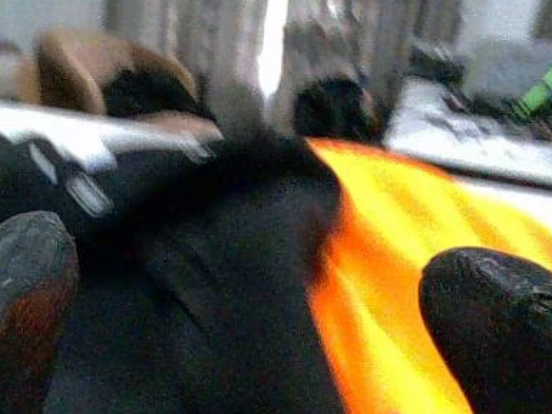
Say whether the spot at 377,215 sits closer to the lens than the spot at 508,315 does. no
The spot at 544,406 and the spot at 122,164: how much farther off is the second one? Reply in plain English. The spot at 122,164 sits deeper in the scene than the spot at 544,406, by 132 millimetres.
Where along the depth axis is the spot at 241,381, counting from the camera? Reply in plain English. The photo places the spot at 241,381 at a depth of 148 millimetres.
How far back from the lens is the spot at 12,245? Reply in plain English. The spot at 12,245 lies at roughly 76 millimetres from the camera.
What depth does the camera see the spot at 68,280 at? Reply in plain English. In this image, the depth of the spot at 68,280 is roughly 84 millimetres.
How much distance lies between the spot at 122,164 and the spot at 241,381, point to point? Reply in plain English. As the crow flies, the spot at 122,164 to the spot at 241,381 is 98 millimetres.
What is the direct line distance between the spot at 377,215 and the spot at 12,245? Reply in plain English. The spot at 377,215 and the spot at 12,245 sit about 196 millimetres from each other.
